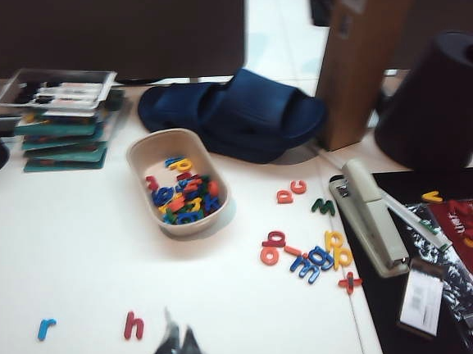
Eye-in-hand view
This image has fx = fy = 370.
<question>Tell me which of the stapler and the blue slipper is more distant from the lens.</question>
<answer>blue slipper</answer>
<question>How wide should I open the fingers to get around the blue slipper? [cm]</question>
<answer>13.7</answer>
